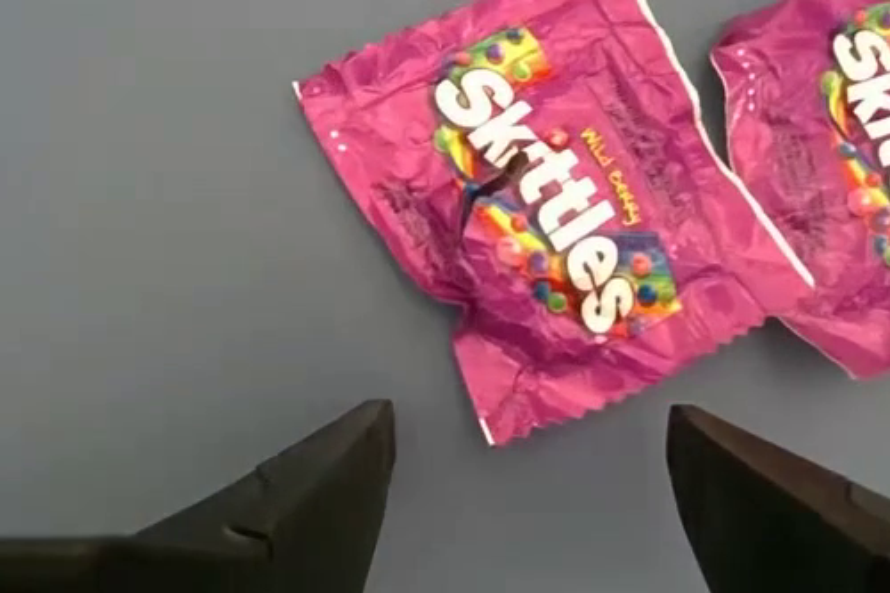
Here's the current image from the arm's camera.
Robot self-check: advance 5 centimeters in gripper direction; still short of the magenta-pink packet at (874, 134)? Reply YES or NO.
NO.
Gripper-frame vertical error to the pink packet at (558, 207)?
Up 3.9 centimeters.
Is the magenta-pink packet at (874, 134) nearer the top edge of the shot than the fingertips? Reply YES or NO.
YES.
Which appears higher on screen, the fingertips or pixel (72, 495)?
The fingertips.
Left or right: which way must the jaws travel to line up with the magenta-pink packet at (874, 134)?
right
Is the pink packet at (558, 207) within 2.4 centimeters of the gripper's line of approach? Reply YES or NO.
NO.
